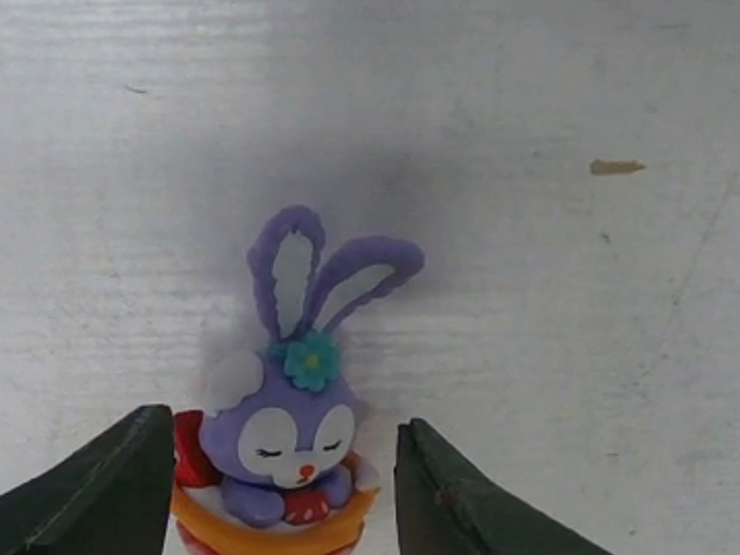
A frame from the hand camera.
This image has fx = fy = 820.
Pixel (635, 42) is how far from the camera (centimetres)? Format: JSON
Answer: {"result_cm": 18.7}
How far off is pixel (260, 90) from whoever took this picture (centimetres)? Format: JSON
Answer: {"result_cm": 18.6}
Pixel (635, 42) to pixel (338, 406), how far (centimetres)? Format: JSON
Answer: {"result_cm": 10.3}
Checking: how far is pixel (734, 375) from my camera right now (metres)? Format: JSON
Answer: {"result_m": 0.214}
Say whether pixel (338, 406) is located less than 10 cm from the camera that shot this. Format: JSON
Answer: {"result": false}
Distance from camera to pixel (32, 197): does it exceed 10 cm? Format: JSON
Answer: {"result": true}
